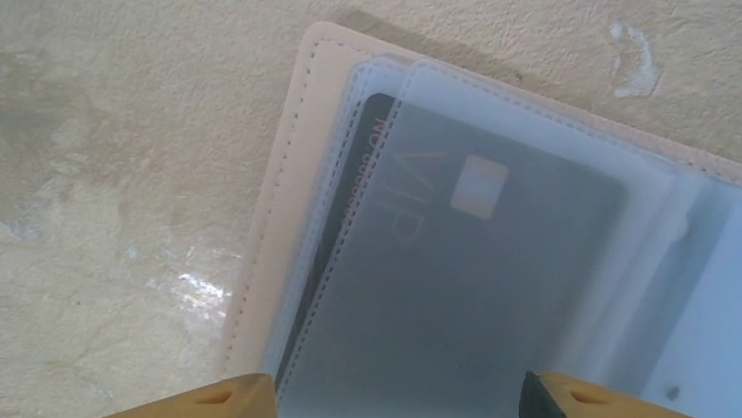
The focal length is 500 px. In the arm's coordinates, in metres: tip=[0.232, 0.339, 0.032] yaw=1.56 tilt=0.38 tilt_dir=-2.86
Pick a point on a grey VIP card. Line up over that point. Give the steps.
Grey VIP card: pixel (476, 278)
Going straight down, the gripper lands at: (409, 367)
Offset right in the image ≈ 0.014 m
Offset up in the image ≈ 0.020 m
Image right, in the arm's axes = (cos(yaw), sin(yaw)) = (cos(1.56), sin(1.56)) = (0.011, 1.000)
Image up, in the arm's axes = (-sin(yaw), cos(yaw)) = (-1.000, 0.011)
Move = offset right × image right + offset up × image up = 0.014 × (0.011, 1.000) + 0.020 × (-1.000, 0.011) = (-0.020, 0.014) m
New position = tip + move = (0.232, 0.339) + (-0.020, 0.014) = (0.212, 0.353) m
Length of the move = √((-0.020)² + 0.014²) = 0.024 m
Lined up before the move (within 0.02 m)? 0.024 ≥ 0.02, so no
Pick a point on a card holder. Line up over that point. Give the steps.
Card holder: pixel (278, 234)
Going straight down, the gripper lands at: (409, 367)
Offset right in the image ≈ -0.030 m
Offset up in the image ≈ 0.028 m
Image right, in the arm's axes = (cos(yaw), sin(yaw)) = (cos(1.56), sin(1.56)) = (0.011, 1.000)
Image up, in the arm's axes = (-sin(yaw), cos(yaw)) = (-1.000, 0.011)
Move = offset right × image right + offset up × image up = -0.030 × (0.011, 1.000) + 0.028 × (-1.000, 0.011) = (-0.028, -0.030) m
New position = tip + move = (0.232, 0.339) + (-0.028, -0.030) = (0.204, 0.309) m
Length of the move = √((-0.028)² + (-0.030)²) = 0.041 m
Lined up before the move (within 0.02 m)? 0.041 ≥ 0.02, so no
